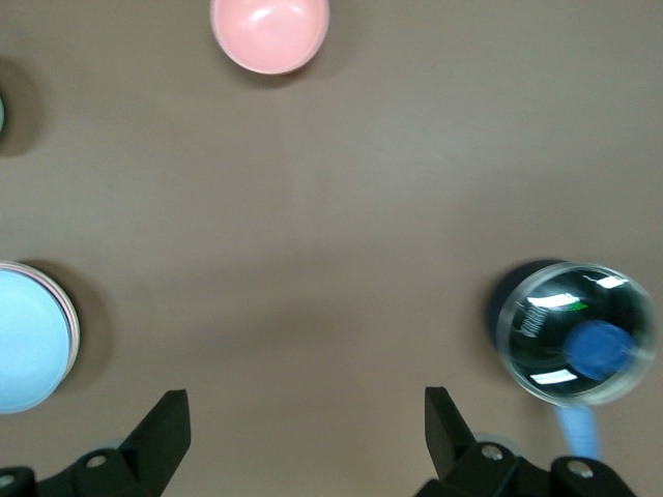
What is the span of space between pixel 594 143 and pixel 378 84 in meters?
0.296

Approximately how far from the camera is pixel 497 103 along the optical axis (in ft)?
1.721

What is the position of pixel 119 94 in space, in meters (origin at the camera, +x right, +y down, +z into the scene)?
(-0.296, -0.215, 0.549)

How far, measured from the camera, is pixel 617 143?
524mm

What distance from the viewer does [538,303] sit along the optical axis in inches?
18.44

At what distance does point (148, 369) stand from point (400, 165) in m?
0.474

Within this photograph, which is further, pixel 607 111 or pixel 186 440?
pixel 607 111

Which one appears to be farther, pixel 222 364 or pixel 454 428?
pixel 222 364

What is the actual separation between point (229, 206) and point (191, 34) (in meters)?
0.234

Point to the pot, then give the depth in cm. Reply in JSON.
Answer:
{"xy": [574, 332], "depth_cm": 46.0}

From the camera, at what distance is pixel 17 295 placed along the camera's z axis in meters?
0.555

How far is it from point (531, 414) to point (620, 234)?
0.282 meters

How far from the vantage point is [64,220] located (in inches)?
22.73

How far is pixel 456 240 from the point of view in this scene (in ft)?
1.810

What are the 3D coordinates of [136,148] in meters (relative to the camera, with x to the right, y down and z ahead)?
(-0.277, -0.142, 0.557)

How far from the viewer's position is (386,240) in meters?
0.557

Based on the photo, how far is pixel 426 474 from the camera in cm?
59.1

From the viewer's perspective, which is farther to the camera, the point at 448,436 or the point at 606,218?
the point at 606,218
